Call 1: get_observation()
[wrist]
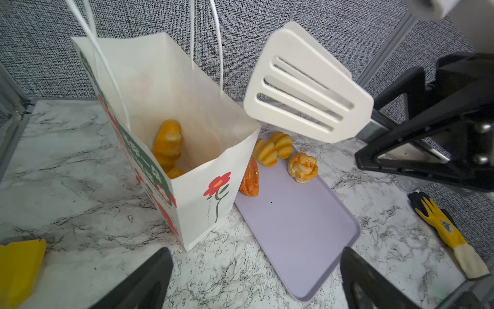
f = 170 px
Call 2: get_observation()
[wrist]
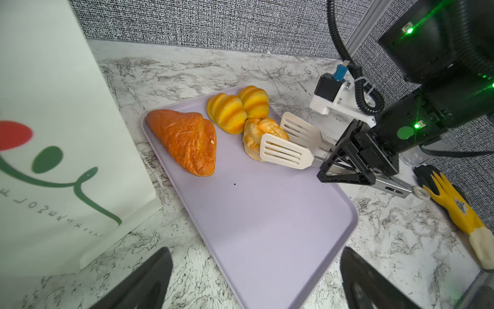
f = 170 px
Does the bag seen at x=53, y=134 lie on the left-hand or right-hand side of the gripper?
left
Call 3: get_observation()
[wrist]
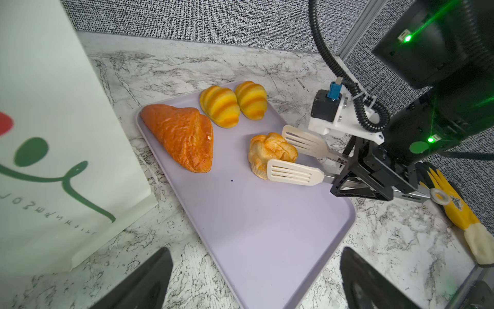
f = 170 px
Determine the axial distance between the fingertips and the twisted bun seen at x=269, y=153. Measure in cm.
20.5 cm
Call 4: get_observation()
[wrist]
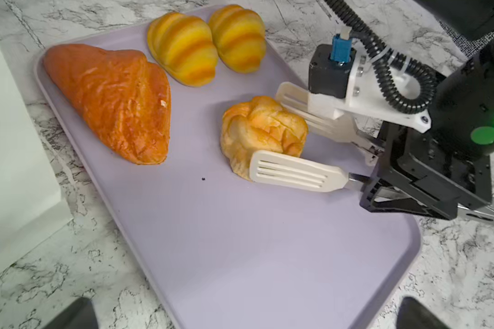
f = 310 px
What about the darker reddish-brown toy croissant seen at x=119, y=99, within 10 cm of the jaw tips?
no
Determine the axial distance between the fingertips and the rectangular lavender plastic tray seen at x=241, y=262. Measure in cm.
14.0 cm
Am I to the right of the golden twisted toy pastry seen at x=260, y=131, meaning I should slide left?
no
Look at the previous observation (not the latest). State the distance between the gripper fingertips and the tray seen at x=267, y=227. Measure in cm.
19.6 cm
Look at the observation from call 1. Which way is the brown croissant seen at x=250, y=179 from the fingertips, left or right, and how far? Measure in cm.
0.6 cm to the left
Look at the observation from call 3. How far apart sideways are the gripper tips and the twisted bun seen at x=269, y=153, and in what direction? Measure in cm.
3.0 cm to the right
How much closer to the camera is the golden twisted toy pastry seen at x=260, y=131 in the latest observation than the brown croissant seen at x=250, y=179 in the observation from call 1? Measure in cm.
12.9 cm
